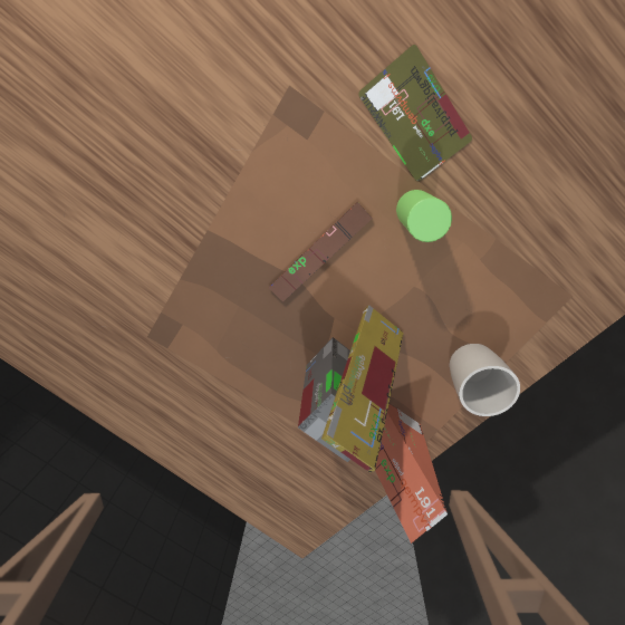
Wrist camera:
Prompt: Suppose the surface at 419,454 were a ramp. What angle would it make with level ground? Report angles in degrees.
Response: Approximately 89°.

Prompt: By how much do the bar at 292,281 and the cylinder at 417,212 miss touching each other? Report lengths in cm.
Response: Approximately 2 centimetres.

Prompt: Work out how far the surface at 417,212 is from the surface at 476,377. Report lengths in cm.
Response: Approximately 20 centimetres.

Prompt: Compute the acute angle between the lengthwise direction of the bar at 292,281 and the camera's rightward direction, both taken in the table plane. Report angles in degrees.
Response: Approximately 45°.

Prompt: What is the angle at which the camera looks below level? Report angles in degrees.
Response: Approximately 68°.

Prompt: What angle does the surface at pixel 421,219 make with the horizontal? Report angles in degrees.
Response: Approximately 0°.

